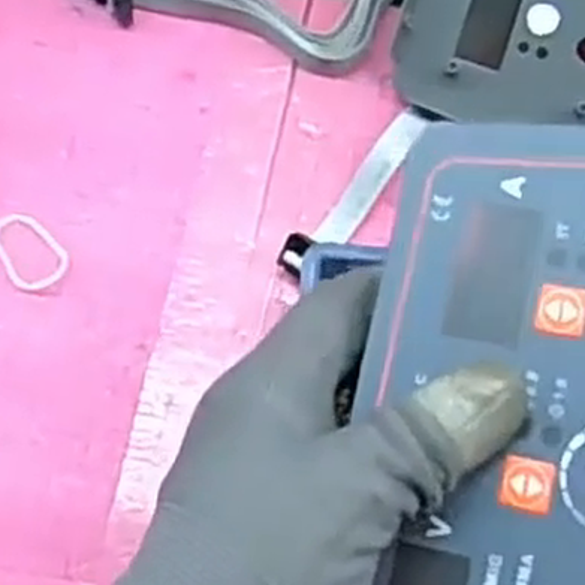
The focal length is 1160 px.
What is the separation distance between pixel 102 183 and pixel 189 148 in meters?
0.037

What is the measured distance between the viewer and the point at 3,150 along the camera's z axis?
0.473 metres

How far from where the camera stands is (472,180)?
321mm

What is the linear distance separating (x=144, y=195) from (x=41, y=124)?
2.15 inches

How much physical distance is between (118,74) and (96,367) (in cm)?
12.9

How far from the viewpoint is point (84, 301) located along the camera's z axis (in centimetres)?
44.9

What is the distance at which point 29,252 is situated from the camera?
1.499 ft

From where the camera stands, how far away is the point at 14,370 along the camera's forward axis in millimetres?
441

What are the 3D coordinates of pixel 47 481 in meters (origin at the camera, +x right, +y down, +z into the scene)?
(-0.088, 0.068, 0.425)

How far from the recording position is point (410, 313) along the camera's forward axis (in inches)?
12.64

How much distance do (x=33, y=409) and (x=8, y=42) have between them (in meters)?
0.160

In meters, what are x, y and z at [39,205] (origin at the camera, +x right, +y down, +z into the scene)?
(-0.100, -0.035, 0.465)

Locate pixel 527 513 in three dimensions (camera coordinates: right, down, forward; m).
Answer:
(0.061, 0.057, 0.299)

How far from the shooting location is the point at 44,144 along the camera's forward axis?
476 millimetres

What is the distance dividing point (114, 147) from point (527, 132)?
0.666 ft

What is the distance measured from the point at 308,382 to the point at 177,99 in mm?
204

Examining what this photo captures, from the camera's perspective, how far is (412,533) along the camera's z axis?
309mm

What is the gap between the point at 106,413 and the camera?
0.432 m
